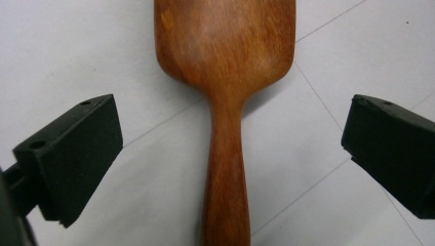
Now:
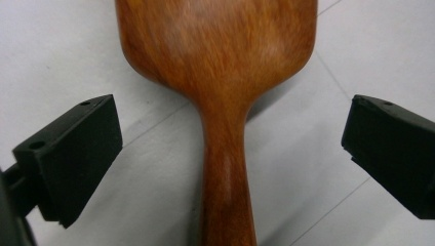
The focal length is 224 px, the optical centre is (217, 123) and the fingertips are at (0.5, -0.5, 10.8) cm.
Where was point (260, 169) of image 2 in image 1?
[254, 168]
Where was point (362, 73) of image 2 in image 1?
[334, 84]
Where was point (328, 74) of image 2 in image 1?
[307, 84]
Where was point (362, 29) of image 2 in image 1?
[333, 51]
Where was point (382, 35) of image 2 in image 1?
[349, 56]
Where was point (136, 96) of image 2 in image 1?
[159, 94]
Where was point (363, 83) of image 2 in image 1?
[335, 92]
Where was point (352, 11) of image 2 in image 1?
[325, 38]
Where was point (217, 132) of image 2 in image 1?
[222, 117]
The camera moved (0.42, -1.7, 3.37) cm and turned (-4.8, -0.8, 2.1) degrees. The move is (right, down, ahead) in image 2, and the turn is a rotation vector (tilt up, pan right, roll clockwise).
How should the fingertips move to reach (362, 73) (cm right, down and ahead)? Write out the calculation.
Same point in image 1: (334, 84)
Lens distortion: small
With the camera's turn undone = (334, 84) rotated by (4.8, 0.8, -2.1) degrees = (338, 59)
Disparity in x = 338 - 362 = -24 px
Pixels from centre = 338 - 217 = 121 px
Depth = (focal length * move right - pixels from centre * move ahead) / disparity = (224 * 0.42 - 121 * 3.37) / (-24) = (94.08 - 407.77) / (-24) = -313.69 / (-24) = 13.1 cm
Right of the camera = (x - centre x) * depth / focal length = (362 - 217) * 13.1 / 224 = 8.5 cm
Down from the camera = (y - centre y) * depth / focal length = (73 - 123) * 13.1 / 224 = -2.9 cm
Offset = (right, down, depth) - fingertips = (8.5, -2.9, 13.1) - (0.5, -0.5, 10.8) = (8.0, -2.4, 2.3) cm
Is that point where the fingertips would close? no
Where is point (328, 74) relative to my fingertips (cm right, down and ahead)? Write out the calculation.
Same point in image 1: (307, 84)
Lens distortion: small
With the camera's turn undone = (307, 84) rotated by (4.8, 0.8, -2.1) degrees = (311, 61)
Disparity in x = 311 - 328 = -17 px
Pixels from centre = 311 - 217 = 94 px
Depth = (focal length * move right - pixels from centre * move ahead) / disparity = (224 * 0.42 - 94 * 3.37) / (-17) = (94.08 - 316.78) / (-17) = -222.7 / (-17) = 13.1 cm
Right of the camera = (x - centre x) * depth / focal length = (328 - 217) * 13.1 / 224 = 6.5 cm
Down from the camera = (y - centre y) * depth / focal length = (74 - 123) * 13.1 / 224 = -2.9 cm
Offset = (right, down, depth) - fingertips = (6.5, -2.9, 13.1) - (0.5, -0.5, 10.8) = (6.0, -2.4, 2.3) cm
Is that point where the fingertips would close? no
